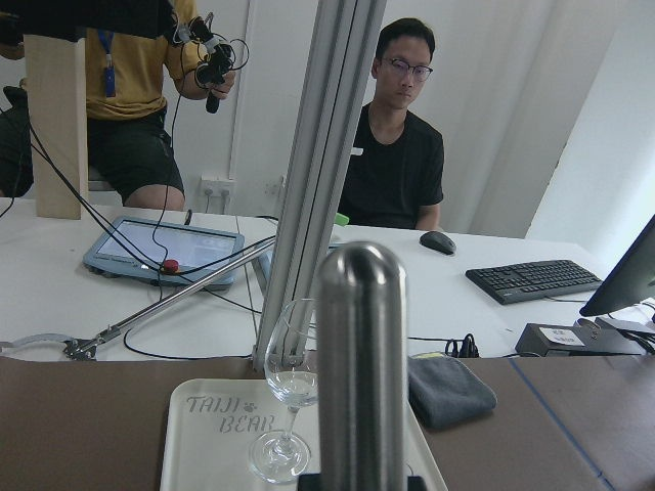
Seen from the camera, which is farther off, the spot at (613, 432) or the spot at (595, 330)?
the spot at (595, 330)
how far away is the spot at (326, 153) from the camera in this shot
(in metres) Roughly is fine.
about 0.52 m
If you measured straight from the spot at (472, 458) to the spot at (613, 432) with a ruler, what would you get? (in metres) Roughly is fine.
about 0.26 m
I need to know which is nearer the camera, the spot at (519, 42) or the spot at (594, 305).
the spot at (594, 305)
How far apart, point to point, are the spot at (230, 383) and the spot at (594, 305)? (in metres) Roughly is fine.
about 0.69 m
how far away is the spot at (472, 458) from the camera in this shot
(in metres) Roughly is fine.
about 0.60 m
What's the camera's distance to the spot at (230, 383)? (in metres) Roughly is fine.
about 0.61 m
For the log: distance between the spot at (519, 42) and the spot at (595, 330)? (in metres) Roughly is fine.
about 1.78 m
